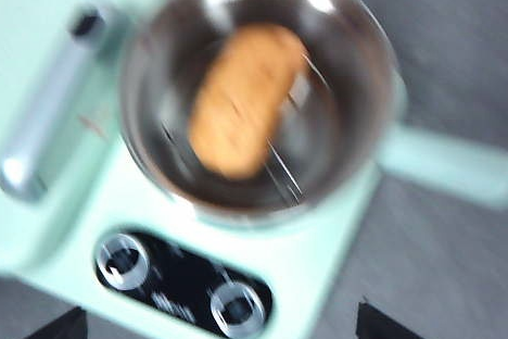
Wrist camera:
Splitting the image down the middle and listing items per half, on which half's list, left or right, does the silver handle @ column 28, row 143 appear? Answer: left
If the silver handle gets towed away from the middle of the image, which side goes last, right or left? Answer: right
